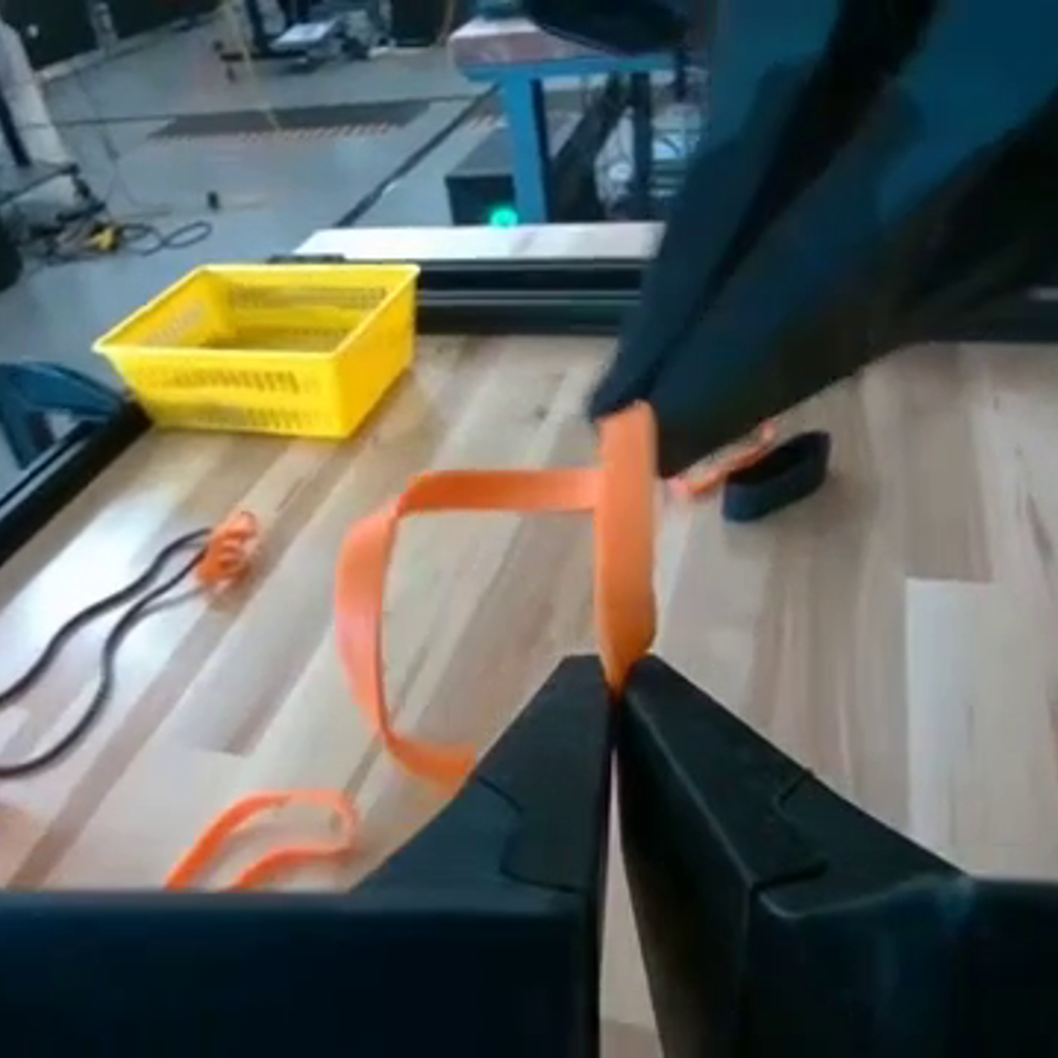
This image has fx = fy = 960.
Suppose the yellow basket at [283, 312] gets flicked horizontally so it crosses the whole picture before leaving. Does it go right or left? right
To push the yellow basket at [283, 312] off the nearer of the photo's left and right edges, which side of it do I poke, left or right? right
